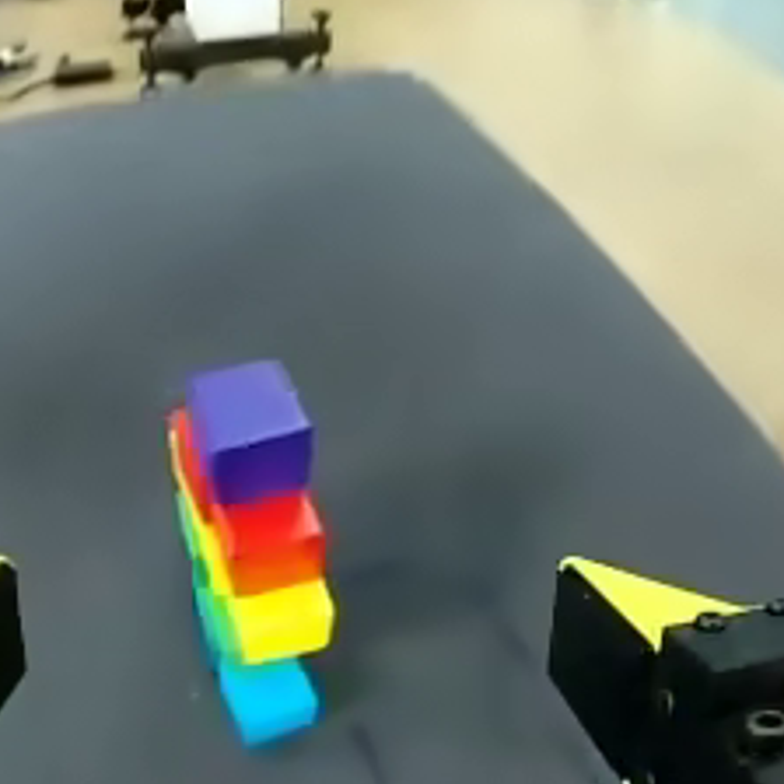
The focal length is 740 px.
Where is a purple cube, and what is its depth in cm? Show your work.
Location: (246, 421)
Endpoints: (236, 370), (268, 499)
Size in pixels = sqrt((268 - 236)^2 + (499 - 370)^2) = 133 px
True size ≈ 4.0 cm
Distance = focal length * true size / size in pixels = 740 * 4.0 / 133 = 22.3 cm
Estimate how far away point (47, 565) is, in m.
0.323
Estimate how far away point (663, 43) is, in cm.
313.5
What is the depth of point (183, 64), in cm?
230.0
